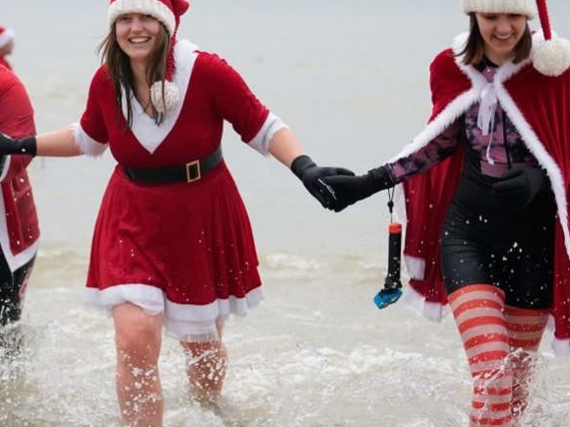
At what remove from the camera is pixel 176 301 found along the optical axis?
16.9ft

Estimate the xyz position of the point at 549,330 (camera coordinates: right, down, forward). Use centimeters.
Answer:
(106, 47, 510)

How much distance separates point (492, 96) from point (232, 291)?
1407 millimetres

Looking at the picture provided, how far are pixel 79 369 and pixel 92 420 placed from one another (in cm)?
111

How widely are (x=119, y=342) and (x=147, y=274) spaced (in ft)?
1.00

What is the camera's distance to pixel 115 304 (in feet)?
16.6

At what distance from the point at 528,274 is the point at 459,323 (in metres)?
0.35

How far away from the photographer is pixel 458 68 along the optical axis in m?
4.79

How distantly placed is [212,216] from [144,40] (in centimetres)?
77

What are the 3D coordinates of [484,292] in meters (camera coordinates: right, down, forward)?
(0.75, 0.30, 4.72)

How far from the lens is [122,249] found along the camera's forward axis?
5.08 meters

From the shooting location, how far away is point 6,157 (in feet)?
18.0

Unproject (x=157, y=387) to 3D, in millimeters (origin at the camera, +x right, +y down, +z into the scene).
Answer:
(-542, 736, 5263)

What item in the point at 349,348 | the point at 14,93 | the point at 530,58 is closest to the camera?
the point at 530,58

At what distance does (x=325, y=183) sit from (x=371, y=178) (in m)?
0.18

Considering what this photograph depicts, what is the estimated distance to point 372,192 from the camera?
15.8 feet

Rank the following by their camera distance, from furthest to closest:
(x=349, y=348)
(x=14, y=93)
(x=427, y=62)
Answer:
(x=427, y=62)
(x=349, y=348)
(x=14, y=93)

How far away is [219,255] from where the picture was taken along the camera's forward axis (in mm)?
5208

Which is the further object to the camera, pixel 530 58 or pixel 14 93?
pixel 14 93

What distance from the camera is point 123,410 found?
5361mm

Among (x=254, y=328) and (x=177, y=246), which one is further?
(x=254, y=328)

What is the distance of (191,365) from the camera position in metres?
5.70

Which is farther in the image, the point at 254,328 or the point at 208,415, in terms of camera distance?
the point at 254,328
